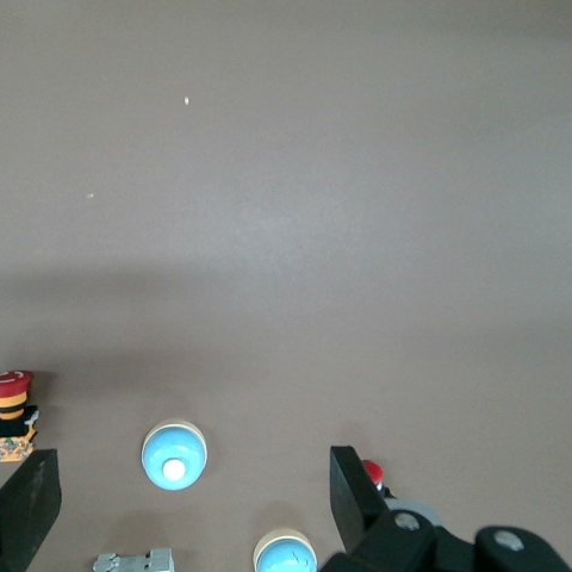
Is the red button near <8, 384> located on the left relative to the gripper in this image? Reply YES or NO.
YES.
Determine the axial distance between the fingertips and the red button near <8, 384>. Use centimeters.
24.7 centimeters.
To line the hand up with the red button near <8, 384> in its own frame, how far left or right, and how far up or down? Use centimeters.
Left: 18.1 centimeters, then down: 5.6 centimeters.
